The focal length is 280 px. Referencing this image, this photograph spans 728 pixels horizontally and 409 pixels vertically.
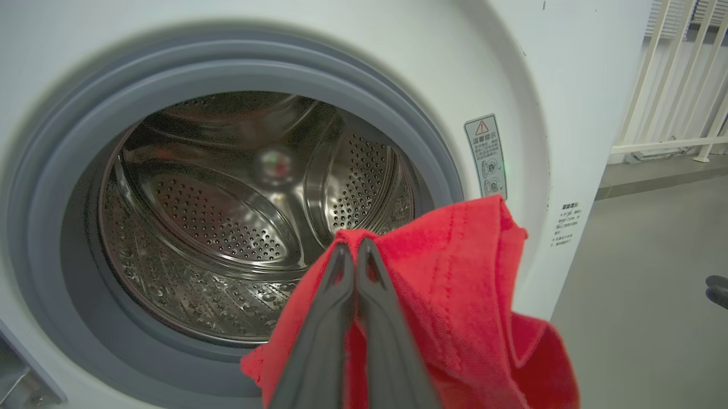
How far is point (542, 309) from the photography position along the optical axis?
1.019 feet

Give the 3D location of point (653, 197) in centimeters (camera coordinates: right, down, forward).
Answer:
(135.2, -0.4, 123.2)

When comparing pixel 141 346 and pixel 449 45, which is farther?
pixel 141 346

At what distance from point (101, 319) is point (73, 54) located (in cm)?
19.8

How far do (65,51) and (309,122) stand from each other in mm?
369

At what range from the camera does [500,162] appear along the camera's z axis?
0.227 m

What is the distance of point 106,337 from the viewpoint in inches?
8.09

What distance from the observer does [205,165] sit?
475 millimetres

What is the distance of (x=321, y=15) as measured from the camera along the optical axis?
146 mm

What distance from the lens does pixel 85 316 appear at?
0.189 m

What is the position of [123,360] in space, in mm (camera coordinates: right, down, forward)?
(-192, 130, 211)

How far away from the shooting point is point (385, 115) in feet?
0.585

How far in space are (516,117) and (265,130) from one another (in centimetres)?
38.4

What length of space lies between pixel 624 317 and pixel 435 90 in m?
0.912

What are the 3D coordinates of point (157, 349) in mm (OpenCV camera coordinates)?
(-197, 144, 256)

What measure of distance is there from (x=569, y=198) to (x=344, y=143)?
0.376 meters

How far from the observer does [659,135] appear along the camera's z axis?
1257 millimetres

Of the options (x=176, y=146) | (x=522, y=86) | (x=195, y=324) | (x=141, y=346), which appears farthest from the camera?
(x=176, y=146)

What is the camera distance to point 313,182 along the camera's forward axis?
1.764 feet

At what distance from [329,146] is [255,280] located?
0.310 metres

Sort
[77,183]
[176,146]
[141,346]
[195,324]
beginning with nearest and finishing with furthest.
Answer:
[77,183]
[141,346]
[195,324]
[176,146]

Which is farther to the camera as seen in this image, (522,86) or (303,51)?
(522,86)

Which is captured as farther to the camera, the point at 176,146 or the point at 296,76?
the point at 176,146
